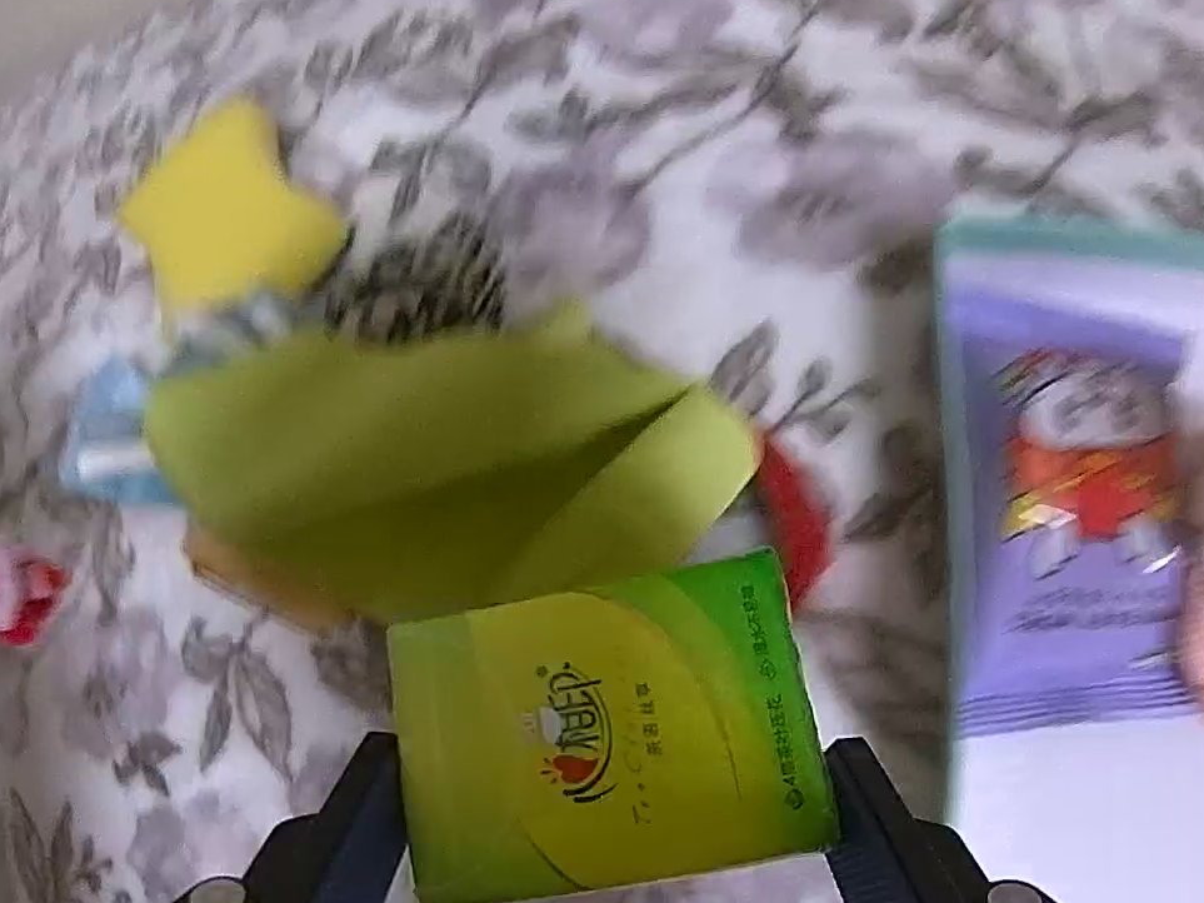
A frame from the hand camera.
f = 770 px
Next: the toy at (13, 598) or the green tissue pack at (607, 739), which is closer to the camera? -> the green tissue pack
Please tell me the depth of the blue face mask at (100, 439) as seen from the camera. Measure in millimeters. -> 151 mm
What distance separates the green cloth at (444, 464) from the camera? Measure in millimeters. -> 169 mm
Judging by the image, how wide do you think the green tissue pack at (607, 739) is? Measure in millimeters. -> 60 mm
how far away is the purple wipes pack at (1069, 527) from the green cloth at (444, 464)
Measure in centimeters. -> 13.8 cm
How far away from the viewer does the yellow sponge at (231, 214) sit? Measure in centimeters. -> 23.6 cm
